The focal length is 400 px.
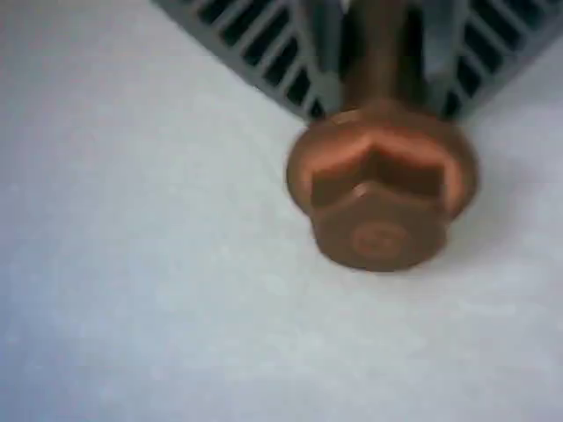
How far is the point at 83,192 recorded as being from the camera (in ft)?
0.411

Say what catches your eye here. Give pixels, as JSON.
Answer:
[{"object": "bolt", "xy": [380, 188]}]

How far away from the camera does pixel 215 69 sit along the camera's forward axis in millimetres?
116

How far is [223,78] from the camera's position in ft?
0.388

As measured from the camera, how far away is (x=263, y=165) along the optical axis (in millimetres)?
133

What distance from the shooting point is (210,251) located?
14.5 cm
